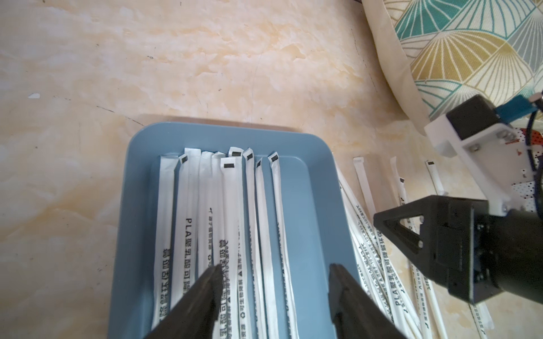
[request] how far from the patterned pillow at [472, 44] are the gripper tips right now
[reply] I'd put it at 33.6 cm.
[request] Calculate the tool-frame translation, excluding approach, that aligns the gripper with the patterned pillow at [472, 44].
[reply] Move 24.2 cm to the right and 10.9 cm up.
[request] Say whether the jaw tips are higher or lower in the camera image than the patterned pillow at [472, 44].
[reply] The jaw tips are lower in the camera image.
